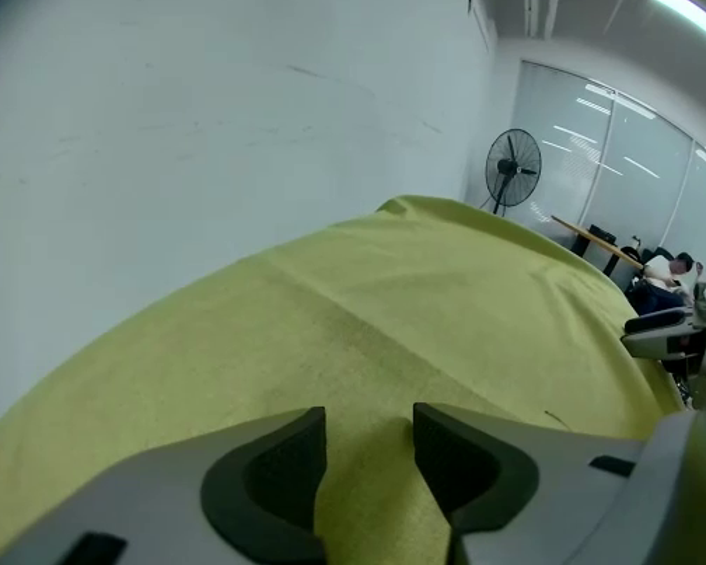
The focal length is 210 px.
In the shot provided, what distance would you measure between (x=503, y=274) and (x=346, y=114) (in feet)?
1.778

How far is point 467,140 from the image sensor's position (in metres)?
1.482

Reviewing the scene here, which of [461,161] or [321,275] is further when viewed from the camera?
[461,161]

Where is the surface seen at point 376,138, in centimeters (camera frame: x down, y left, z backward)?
(-46.9, -6.9, -62.1)

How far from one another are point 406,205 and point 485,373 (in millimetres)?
437

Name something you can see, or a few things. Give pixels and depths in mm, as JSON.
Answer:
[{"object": "tablecloth", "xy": [404, 288], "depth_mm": 211}]

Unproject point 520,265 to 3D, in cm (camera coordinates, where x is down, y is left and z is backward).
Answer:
(-3.4, -27.2, -29.0)

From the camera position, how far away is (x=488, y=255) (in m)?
0.305

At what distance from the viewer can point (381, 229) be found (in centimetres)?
35.3

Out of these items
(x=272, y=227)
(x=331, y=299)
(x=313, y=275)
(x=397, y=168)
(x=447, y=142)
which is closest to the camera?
(x=331, y=299)

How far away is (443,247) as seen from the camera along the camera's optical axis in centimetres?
31.2

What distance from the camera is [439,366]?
13.7 cm

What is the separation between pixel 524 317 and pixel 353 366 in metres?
0.191

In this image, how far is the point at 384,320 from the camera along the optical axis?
17.2 centimetres

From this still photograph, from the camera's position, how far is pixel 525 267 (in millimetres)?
289

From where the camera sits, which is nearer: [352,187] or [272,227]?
[272,227]

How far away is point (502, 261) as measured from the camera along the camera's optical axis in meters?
0.295

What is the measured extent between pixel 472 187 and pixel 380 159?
2.013 meters
